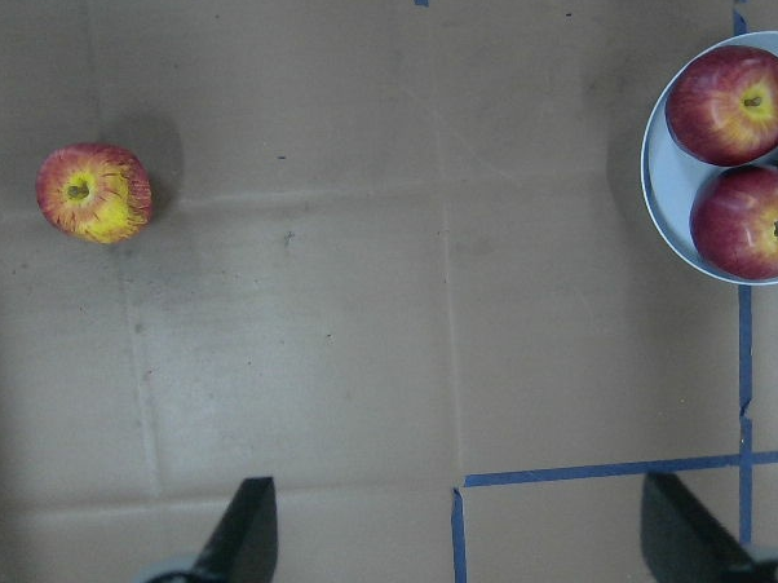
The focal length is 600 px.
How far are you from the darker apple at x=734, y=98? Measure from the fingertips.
339 millimetres
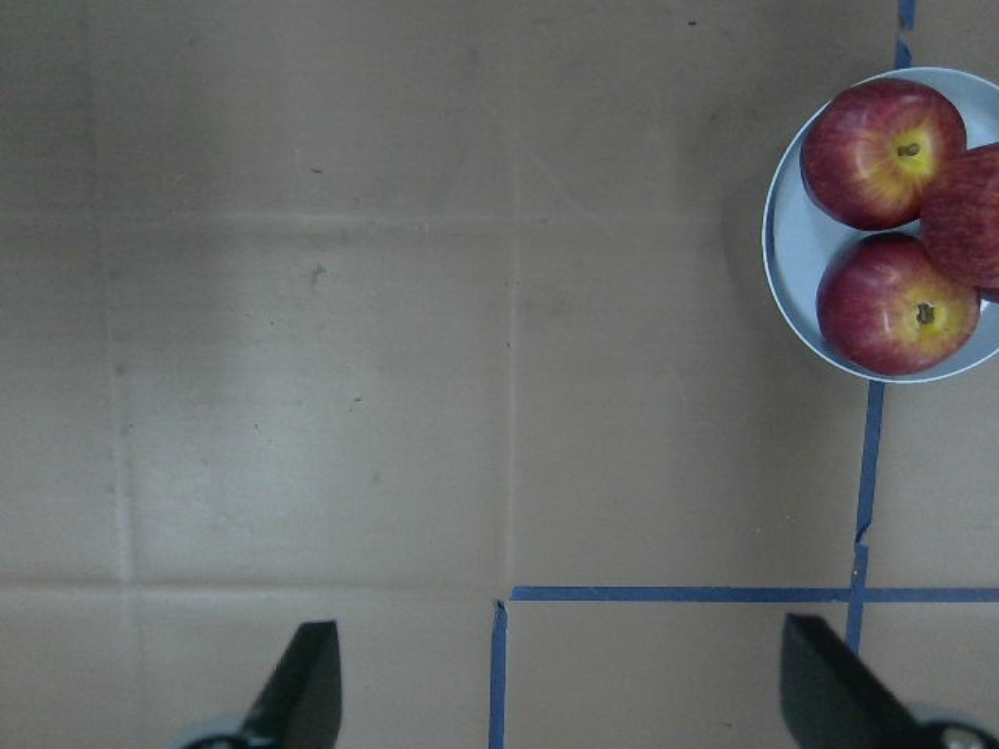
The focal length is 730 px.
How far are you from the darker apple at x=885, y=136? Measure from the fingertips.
328 millimetres
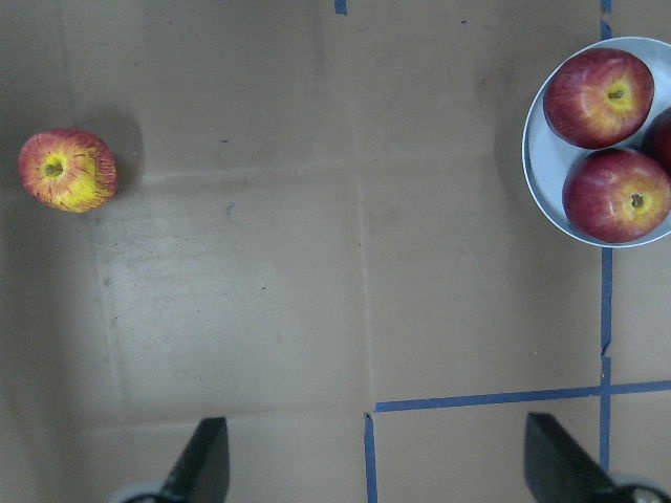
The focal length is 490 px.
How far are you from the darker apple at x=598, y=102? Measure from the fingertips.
331 millimetres
